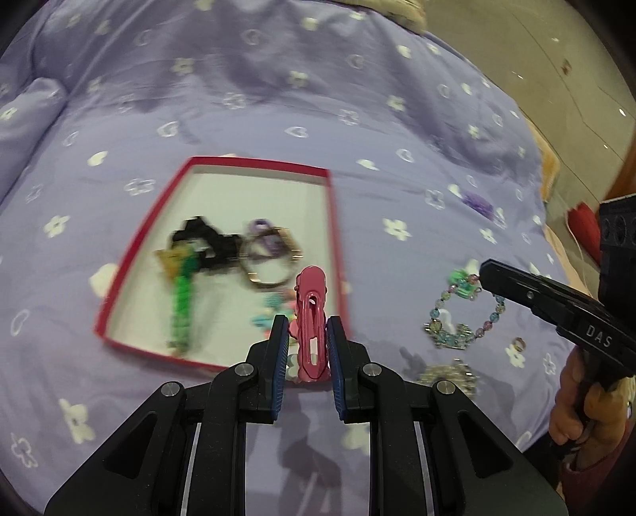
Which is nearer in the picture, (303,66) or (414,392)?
(414,392)

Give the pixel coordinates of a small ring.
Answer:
(517,343)

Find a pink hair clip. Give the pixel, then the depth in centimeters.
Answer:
(311,318), 12.1 centimeters

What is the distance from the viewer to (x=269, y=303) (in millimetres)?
219

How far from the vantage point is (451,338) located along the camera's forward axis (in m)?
0.231

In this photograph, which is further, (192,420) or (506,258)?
(506,258)

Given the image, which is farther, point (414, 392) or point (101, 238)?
point (101, 238)

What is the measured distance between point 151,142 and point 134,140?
0.039 m

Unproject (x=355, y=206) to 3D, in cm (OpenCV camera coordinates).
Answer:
(6.9, -7.9, 34.3)

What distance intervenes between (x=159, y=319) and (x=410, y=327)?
0.246 meters

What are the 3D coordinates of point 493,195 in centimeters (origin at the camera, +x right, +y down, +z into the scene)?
(54.9, -19.5, 55.3)

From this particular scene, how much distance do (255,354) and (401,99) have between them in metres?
0.621

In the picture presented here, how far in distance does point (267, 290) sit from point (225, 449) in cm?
18.9

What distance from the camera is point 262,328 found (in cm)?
20.5

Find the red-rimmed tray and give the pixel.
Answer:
[334,222]

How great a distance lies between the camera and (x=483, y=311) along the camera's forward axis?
0.888 feet

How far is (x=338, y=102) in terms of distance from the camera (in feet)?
1.494

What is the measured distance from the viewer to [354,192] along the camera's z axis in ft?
1.183

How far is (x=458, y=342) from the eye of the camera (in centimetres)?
22.9

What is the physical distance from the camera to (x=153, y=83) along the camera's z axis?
31.7 centimetres
